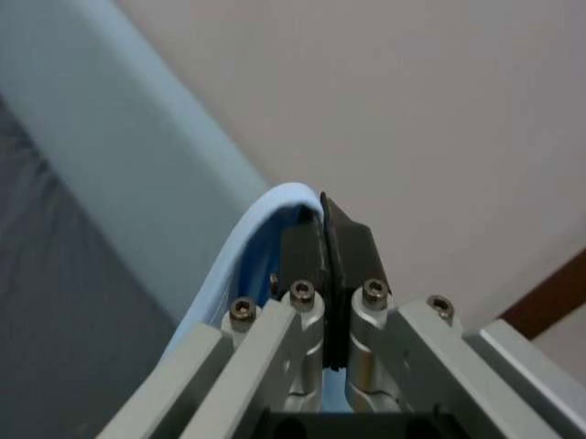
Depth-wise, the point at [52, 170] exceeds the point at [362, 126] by 7.5 inches.
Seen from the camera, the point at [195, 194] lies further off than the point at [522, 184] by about 6.1 inches.
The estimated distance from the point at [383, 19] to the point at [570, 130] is 14.5 inches.
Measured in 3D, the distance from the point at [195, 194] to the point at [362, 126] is 16.2 inches.
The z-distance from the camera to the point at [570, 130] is 20.5 inches.
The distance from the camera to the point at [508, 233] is 23.4 inches.
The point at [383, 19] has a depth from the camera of 23.6 inches.
